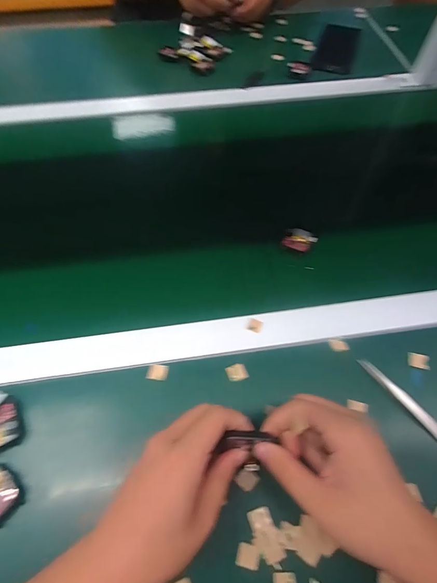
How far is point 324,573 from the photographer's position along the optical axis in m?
0.26

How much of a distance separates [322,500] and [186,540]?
95mm

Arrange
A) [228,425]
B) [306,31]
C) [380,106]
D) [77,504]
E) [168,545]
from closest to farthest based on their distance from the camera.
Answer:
[168,545] → [228,425] → [77,504] → [380,106] → [306,31]

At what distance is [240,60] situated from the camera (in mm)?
636

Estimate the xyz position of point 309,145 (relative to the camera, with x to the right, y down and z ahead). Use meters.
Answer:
(0.193, -0.312, 0.686)

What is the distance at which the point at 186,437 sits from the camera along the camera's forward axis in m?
0.23

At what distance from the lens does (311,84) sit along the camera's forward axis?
2.003 feet

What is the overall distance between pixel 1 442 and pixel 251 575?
9.76 inches

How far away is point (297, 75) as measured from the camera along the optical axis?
611mm

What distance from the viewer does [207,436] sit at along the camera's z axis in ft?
0.77

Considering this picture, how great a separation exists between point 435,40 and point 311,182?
1.012ft

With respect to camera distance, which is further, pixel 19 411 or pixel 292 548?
pixel 19 411

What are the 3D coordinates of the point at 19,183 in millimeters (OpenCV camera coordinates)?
(-362, -197, 584)

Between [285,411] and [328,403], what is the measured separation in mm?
35

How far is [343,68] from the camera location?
2.093 feet

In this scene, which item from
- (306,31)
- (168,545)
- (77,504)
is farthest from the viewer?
(306,31)

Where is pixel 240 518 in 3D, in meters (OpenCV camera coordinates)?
(0.019, 0.196, 0.277)

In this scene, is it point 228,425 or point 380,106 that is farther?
point 380,106

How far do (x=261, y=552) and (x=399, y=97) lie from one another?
762 mm

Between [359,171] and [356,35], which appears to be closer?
[356,35]

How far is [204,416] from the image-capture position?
0.814 feet

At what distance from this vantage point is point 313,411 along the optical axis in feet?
0.81

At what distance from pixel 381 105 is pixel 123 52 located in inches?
23.56
